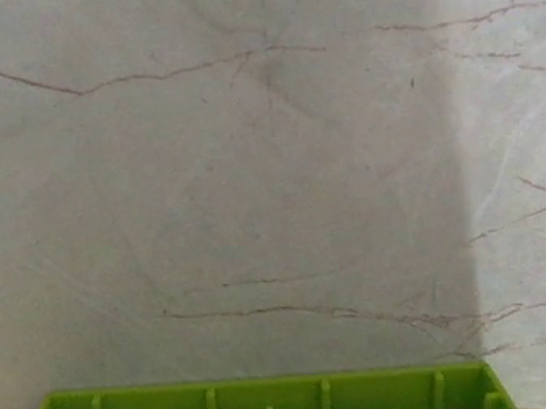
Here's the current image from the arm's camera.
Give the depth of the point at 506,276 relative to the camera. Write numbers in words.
nine centimetres

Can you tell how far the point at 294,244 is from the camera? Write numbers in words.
eight centimetres

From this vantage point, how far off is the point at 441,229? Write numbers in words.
eight centimetres

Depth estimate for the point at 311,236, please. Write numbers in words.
eight centimetres

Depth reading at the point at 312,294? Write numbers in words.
nine centimetres

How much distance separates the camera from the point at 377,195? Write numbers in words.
eight centimetres

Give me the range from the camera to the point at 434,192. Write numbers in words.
eight centimetres

